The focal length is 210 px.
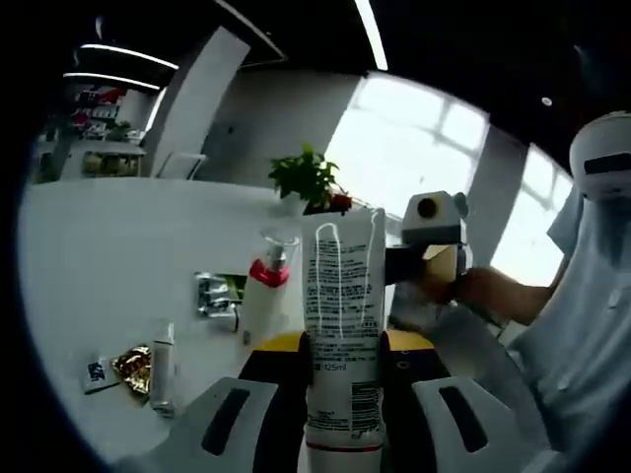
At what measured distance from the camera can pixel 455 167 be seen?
6.736 feet

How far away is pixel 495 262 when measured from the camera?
201.5 centimetres

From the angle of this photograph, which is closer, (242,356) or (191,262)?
(242,356)

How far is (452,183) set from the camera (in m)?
2.09

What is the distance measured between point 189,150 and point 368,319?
2941mm

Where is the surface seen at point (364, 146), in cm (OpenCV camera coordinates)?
(32.4, -114.7, 229.0)

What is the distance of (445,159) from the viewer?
2072 millimetres

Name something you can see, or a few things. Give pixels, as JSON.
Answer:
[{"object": "small white tube", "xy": [163, 363]}, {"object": "crumpled gold wrapper", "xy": [131, 362]}, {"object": "small sachet", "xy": [97, 371]}]

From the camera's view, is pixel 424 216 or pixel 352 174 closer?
pixel 424 216

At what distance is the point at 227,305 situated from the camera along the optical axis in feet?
0.94

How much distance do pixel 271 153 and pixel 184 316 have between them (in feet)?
8.75

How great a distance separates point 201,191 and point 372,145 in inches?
79.54

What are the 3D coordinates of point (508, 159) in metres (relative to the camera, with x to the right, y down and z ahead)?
(2.133, -1.042, 1.791)

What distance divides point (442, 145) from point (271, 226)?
225.3cm

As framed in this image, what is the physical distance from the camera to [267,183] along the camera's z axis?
255.8 centimetres

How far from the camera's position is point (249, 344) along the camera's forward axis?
220 mm

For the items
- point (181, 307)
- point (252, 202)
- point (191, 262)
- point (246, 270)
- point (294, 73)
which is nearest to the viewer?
point (181, 307)

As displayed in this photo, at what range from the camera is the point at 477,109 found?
1813 millimetres
